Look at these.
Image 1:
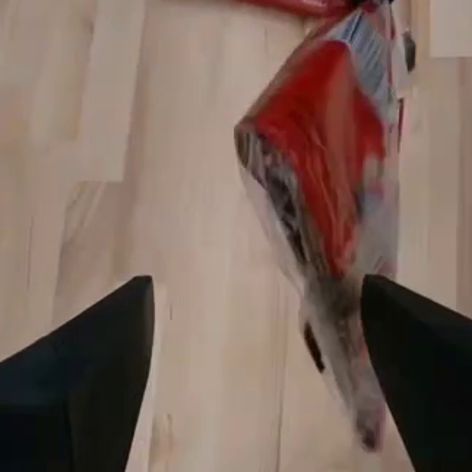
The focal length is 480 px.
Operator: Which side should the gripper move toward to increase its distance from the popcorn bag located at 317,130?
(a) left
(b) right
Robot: a
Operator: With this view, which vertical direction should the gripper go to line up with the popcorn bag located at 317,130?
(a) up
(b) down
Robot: a
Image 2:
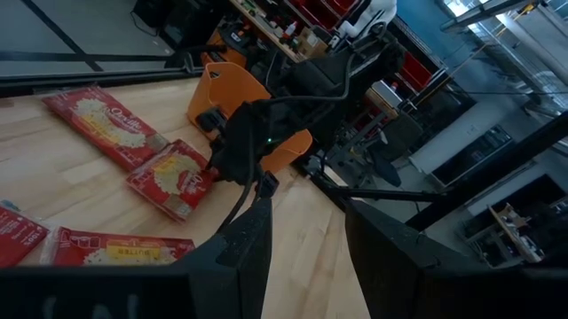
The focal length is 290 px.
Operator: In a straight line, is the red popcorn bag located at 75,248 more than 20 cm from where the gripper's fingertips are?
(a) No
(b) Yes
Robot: b
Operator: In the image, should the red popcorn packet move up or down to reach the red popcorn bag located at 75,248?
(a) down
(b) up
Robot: a
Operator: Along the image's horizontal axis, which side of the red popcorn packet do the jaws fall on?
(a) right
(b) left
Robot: a
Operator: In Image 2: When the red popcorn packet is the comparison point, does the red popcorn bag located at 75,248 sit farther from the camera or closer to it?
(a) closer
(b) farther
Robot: a
